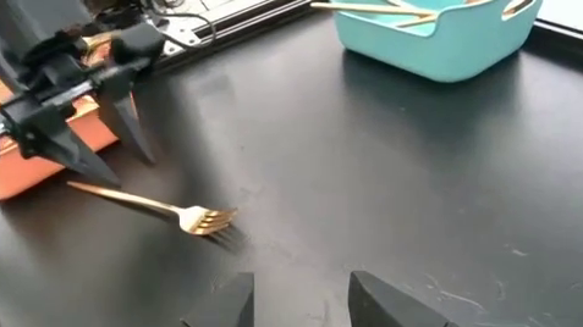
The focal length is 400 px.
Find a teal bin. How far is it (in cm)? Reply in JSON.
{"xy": [446, 49], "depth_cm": 36.2}
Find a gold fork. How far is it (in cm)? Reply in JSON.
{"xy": [202, 221], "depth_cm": 32.9}
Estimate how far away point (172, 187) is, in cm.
37.6
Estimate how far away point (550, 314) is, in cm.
22.4
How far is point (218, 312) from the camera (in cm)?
7.8
